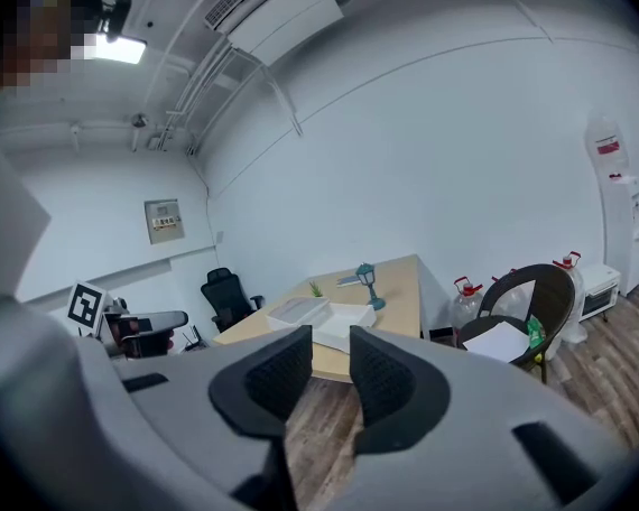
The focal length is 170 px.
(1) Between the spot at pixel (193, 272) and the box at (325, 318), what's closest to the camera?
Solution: the box at (325, 318)
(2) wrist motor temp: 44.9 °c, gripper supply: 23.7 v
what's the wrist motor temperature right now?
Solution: the wrist motor is at 44.9 °c.
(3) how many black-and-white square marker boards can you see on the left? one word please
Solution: one
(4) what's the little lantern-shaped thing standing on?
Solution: it's standing on the light wooden table.
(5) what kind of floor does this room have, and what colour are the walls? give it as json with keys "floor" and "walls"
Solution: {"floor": "wood-look planks", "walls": "white"}
